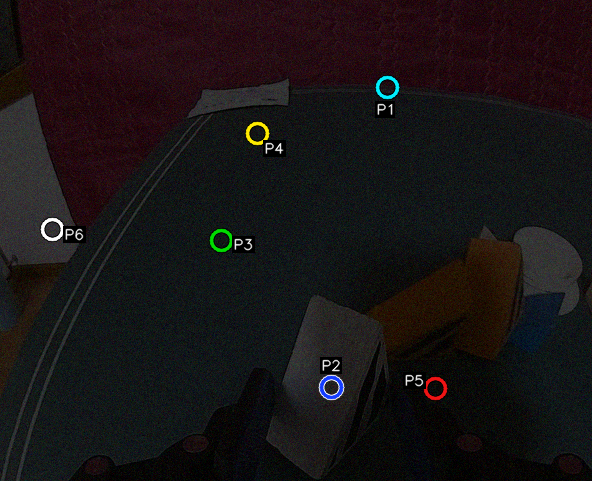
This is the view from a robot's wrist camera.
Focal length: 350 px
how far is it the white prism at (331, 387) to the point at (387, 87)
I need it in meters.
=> 0.532
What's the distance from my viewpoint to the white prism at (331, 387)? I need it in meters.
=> 0.104
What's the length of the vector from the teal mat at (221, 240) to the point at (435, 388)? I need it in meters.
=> 0.169
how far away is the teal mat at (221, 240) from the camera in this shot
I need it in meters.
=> 0.242
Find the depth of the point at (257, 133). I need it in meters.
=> 0.390
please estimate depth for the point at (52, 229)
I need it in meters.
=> 0.970
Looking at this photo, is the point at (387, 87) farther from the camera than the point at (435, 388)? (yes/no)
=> Yes
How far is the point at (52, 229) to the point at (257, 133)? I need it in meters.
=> 0.972
